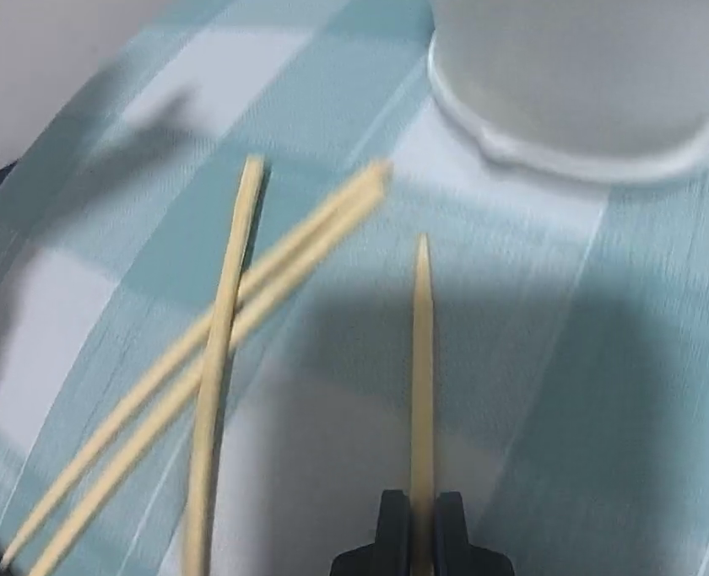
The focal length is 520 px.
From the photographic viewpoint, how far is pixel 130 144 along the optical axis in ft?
0.709

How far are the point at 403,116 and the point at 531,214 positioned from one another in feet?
0.206

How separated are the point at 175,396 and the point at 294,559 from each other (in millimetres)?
60

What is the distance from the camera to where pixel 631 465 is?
11.2 centimetres

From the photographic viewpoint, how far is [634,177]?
0.147 meters

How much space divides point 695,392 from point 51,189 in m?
0.270

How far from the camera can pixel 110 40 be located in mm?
857

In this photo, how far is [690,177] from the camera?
14.9 cm

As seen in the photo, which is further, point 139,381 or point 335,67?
point 335,67

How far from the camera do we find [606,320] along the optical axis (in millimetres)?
132

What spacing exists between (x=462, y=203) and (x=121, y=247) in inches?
4.93

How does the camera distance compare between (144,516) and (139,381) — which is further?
(139,381)

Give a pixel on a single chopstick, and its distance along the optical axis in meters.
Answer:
[422, 379], 0.134 meters

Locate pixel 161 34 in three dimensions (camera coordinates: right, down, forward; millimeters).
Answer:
(-116, -152, 266)

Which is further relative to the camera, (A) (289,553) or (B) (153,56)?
(B) (153,56)

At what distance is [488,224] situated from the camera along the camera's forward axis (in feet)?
0.507

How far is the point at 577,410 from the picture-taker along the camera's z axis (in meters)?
0.122

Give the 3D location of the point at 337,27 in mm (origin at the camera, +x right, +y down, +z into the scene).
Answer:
(-12, -124, 226)

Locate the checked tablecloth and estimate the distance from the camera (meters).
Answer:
[662, 336], 0.126 meters
